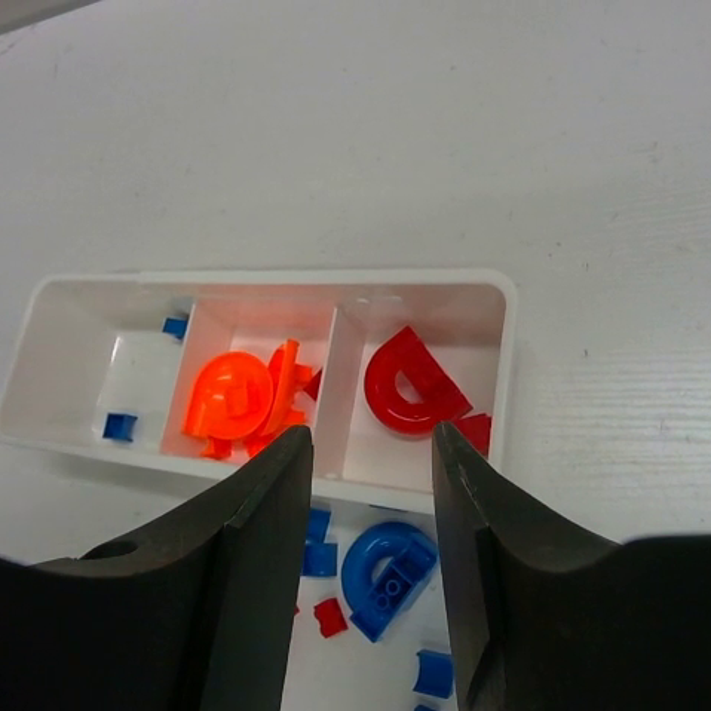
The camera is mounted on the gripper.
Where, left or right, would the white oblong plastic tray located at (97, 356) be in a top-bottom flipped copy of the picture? left
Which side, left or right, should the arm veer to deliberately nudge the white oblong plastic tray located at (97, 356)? left
